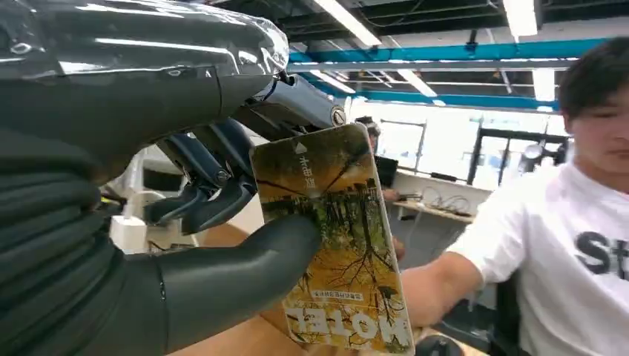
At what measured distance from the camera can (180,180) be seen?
0.674 m

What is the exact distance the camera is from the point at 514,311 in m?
0.592

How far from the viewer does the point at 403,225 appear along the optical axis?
2.460 metres
